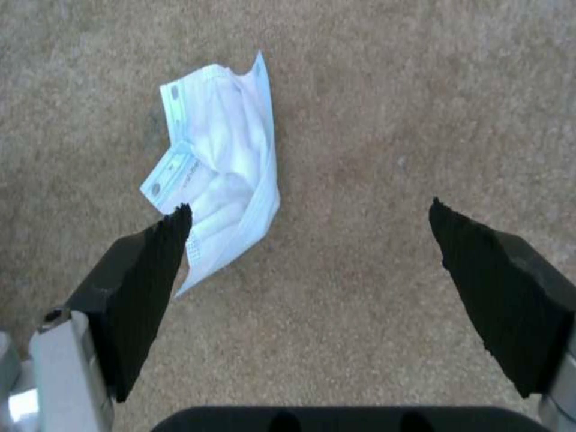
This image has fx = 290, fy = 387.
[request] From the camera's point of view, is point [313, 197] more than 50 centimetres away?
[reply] Nope
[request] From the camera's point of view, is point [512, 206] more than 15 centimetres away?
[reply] Yep
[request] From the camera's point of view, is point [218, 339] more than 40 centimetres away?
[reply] Nope
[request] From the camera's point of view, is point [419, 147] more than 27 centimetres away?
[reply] Nope
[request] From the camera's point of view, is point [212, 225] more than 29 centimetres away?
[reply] Nope
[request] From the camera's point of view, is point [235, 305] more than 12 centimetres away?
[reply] Yep
